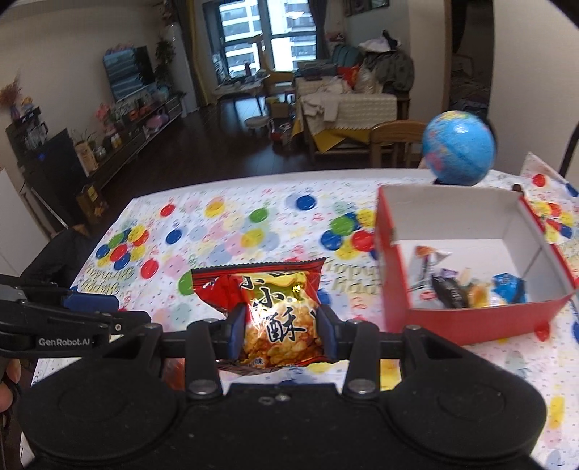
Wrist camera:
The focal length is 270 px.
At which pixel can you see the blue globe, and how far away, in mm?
(460, 148), 334mm
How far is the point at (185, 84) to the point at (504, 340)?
4958mm
